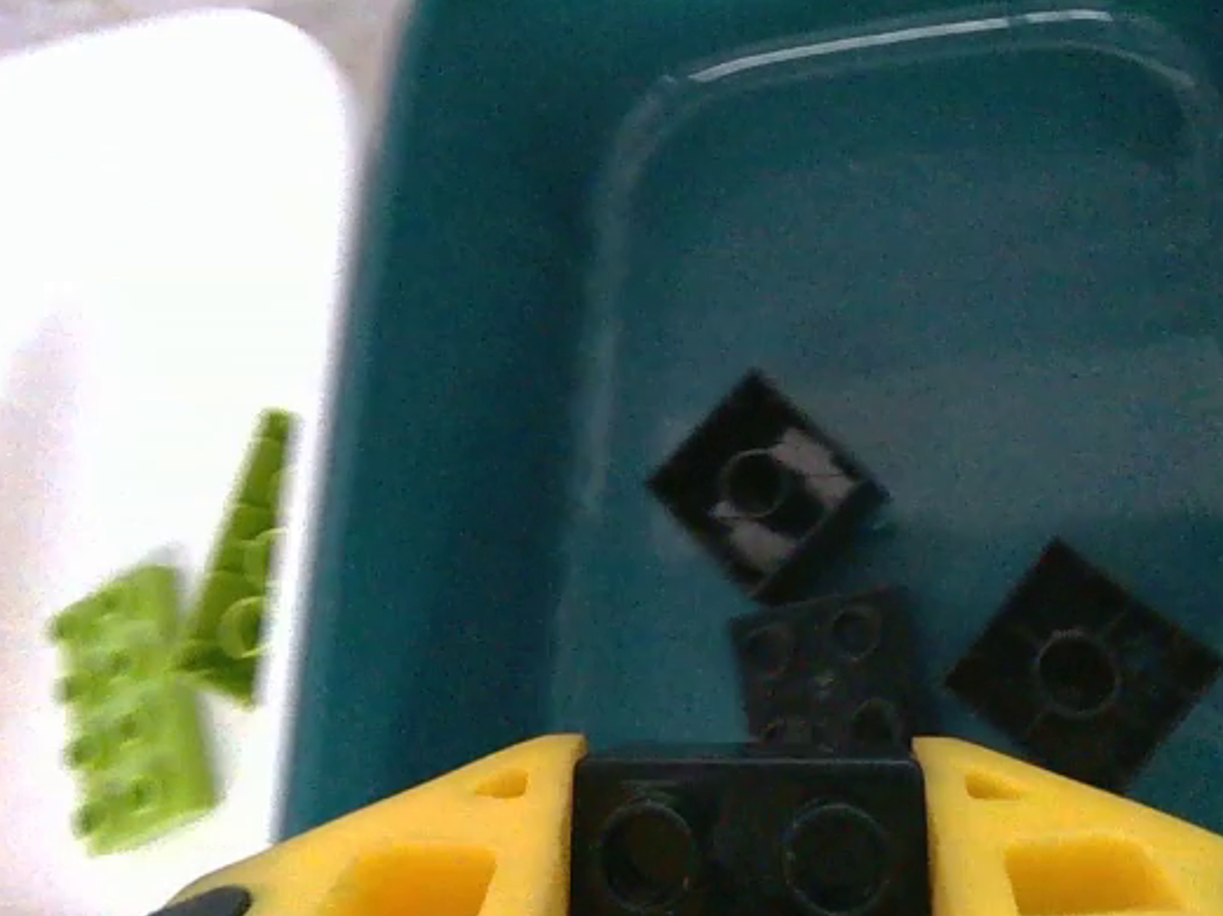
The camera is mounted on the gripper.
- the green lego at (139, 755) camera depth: 22 centimetres.
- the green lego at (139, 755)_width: 3 centimetres.
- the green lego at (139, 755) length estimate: 6 centimetres.
